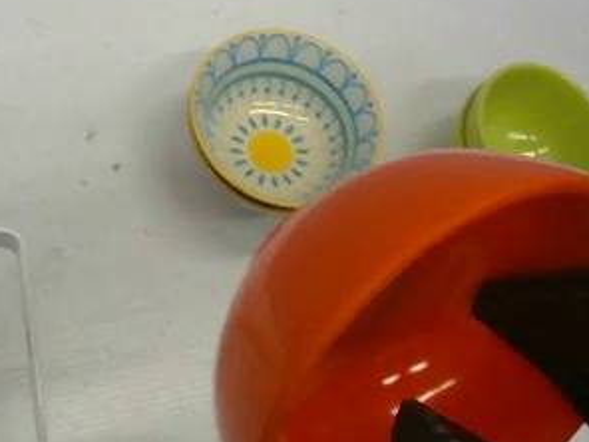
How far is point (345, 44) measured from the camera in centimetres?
60.4

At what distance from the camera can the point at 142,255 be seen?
488mm

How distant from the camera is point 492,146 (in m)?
0.592

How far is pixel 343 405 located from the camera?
216 mm

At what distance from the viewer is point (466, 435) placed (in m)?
0.122

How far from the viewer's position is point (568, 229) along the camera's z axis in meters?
0.189

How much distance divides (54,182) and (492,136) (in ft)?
1.028

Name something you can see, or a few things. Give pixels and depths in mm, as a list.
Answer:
- patterned bowl (283, 116): 534 mm

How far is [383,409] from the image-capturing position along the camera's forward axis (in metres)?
0.220

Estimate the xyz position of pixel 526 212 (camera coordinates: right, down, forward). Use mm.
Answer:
(51, -1, 184)

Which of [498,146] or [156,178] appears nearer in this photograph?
[156,178]

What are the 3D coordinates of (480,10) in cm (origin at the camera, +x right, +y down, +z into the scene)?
(14.4, -16.3, 66.5)

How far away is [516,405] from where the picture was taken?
21.8 centimetres

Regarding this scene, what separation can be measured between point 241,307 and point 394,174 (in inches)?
1.63

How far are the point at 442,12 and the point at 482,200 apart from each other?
53.0 cm

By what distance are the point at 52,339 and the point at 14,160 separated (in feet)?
0.386

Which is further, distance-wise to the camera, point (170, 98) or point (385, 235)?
point (170, 98)

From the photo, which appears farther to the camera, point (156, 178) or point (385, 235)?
point (156, 178)
